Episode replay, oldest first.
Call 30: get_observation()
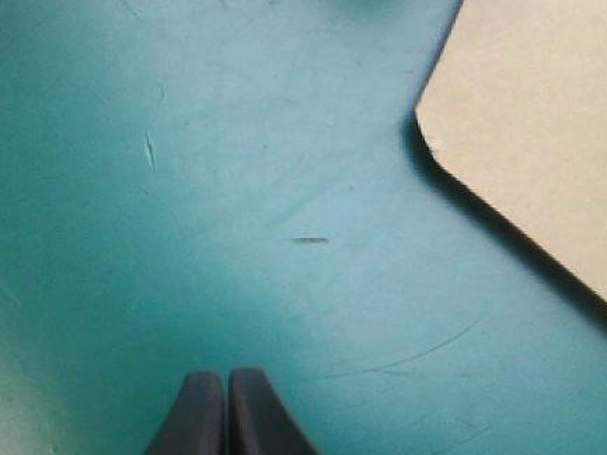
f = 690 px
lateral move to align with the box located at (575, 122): 94mm right.
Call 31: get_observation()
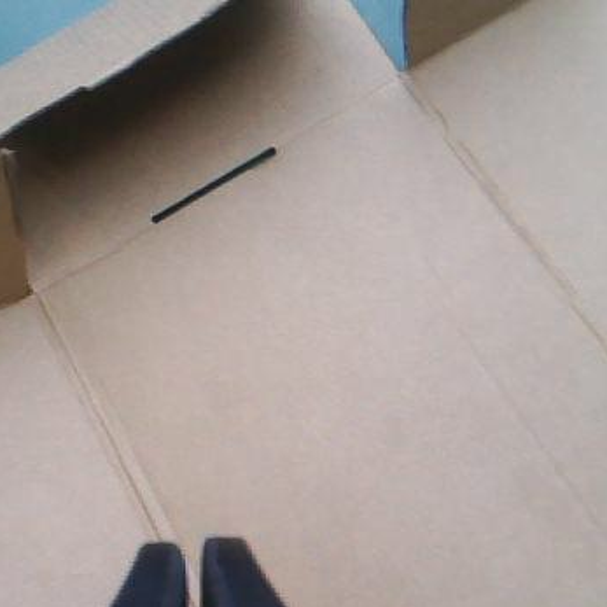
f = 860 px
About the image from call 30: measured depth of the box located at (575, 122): 187mm.
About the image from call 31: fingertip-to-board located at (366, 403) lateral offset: 71mm right.
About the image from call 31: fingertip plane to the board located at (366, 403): 208mm.
